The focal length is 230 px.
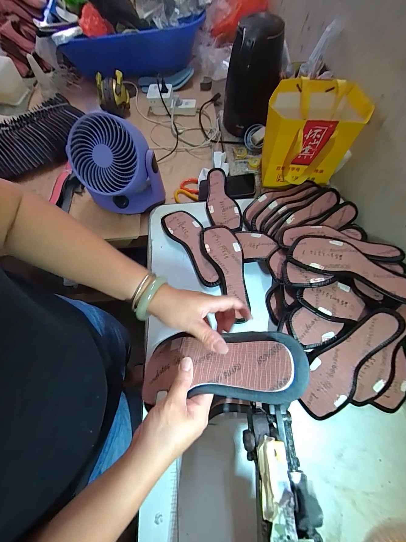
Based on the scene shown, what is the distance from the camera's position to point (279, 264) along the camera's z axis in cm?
47.1

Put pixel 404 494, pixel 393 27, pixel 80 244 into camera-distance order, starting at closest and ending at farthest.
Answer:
pixel 80 244
pixel 404 494
pixel 393 27

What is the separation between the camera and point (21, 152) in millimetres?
701

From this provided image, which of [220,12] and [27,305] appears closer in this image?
[27,305]

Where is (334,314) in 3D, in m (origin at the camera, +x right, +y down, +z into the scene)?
(0.240, 0.077, 0.416)

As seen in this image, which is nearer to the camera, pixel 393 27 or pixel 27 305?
pixel 27 305

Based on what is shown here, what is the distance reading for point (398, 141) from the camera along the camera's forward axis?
45.6 centimetres

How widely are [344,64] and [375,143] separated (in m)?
0.268

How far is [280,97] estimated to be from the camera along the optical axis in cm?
55.4

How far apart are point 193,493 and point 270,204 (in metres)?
0.580

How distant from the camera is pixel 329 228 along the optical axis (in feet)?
1.589

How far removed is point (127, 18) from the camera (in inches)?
28.80

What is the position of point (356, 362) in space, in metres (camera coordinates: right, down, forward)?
(0.265, 0.156, 0.398)

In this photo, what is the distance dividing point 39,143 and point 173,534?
38.70 inches

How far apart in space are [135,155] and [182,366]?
45.6 centimetres

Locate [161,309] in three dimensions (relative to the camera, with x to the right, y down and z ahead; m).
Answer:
(-0.056, 0.051, 0.309)

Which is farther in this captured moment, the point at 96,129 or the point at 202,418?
the point at 96,129

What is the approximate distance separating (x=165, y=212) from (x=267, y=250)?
282mm

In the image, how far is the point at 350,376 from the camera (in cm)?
39.3

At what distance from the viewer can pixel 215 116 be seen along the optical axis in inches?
32.68

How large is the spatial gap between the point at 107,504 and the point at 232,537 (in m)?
0.271

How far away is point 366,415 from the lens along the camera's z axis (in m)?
0.415

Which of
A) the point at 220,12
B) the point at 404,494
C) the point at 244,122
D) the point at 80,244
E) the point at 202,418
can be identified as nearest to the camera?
the point at 202,418
